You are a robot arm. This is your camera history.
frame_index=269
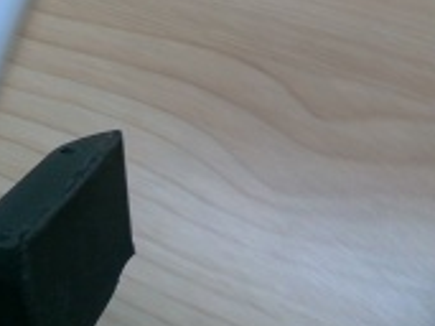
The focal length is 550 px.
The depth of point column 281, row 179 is 0.15 metres.
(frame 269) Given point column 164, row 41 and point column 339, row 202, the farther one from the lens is point column 164, row 41.
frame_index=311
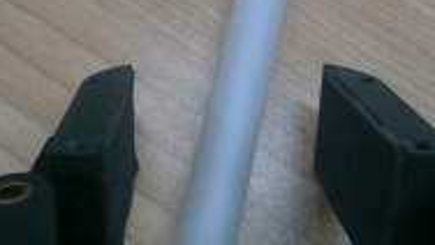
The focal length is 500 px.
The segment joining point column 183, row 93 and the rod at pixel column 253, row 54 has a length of 0.02 metres.
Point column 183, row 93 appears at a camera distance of 0.12 metres.
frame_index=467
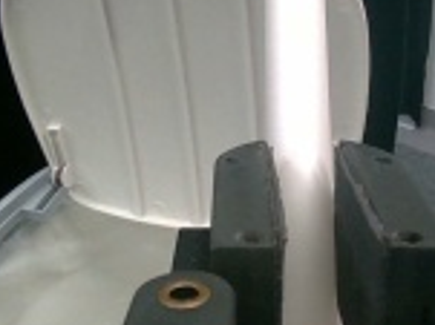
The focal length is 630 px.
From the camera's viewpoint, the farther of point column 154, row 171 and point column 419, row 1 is point column 419, row 1.
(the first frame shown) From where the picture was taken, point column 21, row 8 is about 0.19 metres away.
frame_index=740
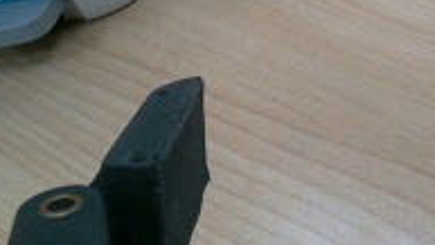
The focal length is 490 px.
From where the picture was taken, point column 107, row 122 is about 0.25 metres away.
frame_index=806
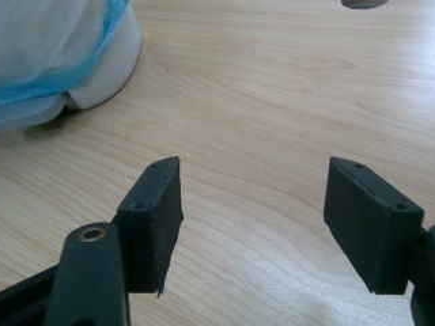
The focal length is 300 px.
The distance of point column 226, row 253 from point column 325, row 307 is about 0.06 metres.
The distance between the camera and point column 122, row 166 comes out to 0.24 metres.
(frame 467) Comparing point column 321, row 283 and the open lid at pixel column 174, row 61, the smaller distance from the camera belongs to point column 321, row 283.
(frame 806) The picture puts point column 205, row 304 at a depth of 0.16 metres.
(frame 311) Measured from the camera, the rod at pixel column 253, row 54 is 0.11 metres away.
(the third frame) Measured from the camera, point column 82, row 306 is 0.32 metres away.
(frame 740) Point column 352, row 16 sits 0.25 metres from the camera.
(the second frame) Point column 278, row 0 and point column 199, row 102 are 0.03 metres apart.
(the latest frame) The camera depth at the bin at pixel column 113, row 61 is 0.29 metres.
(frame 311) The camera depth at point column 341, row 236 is 0.11 metres.
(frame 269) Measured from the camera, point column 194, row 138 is 0.16 metres away.
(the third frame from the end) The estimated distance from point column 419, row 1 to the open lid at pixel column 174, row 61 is 1.68 metres.
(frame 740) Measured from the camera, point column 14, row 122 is 0.27 metres away.
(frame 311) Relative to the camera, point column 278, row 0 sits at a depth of 0.12 metres.
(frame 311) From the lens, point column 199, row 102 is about 0.12 metres away.
